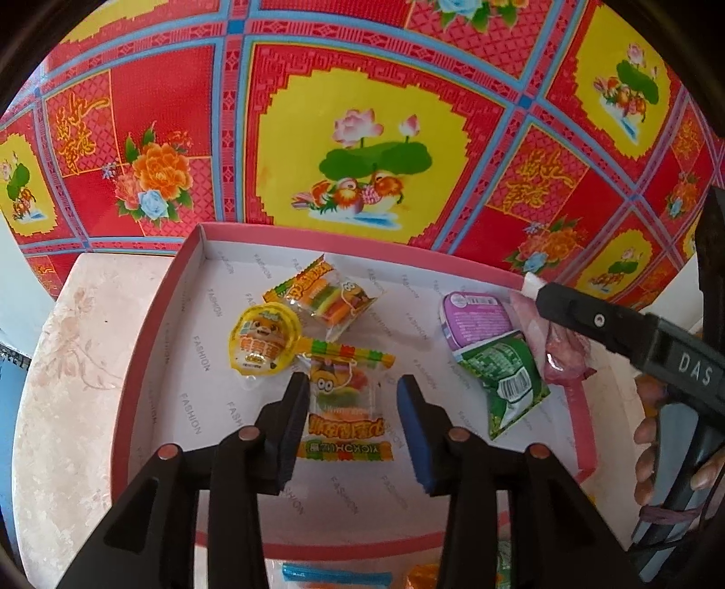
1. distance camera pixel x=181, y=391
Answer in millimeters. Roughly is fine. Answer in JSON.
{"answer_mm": 123}
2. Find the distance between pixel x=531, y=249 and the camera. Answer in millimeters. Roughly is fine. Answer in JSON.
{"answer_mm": 186}
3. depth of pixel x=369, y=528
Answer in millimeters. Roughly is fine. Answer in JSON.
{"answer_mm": 106}
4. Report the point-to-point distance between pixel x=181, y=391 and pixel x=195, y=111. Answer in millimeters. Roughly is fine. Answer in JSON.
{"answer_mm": 146}
